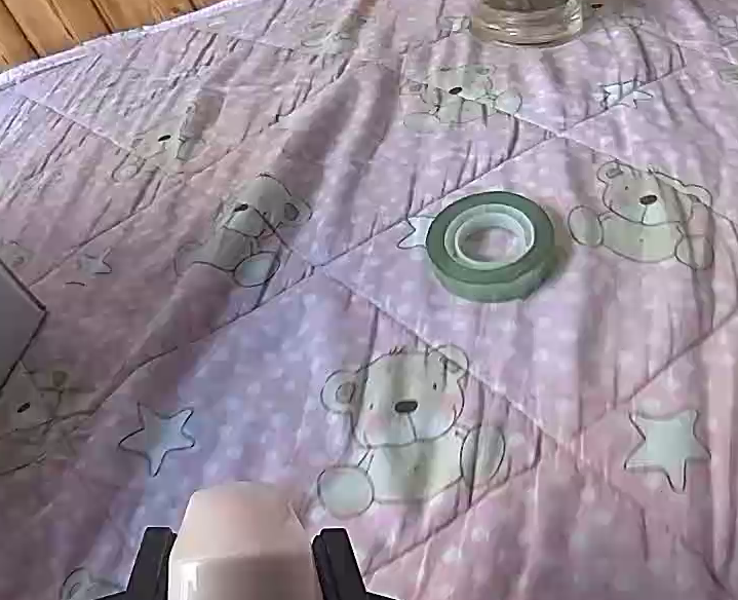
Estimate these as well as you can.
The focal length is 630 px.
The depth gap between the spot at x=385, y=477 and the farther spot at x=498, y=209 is 53 mm.
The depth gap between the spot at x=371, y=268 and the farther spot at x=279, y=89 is 111 mm.
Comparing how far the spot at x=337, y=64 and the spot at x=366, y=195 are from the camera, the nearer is the spot at x=366, y=195.
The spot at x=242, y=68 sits 390 mm from the camera.
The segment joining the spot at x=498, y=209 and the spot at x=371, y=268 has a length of 56 mm.
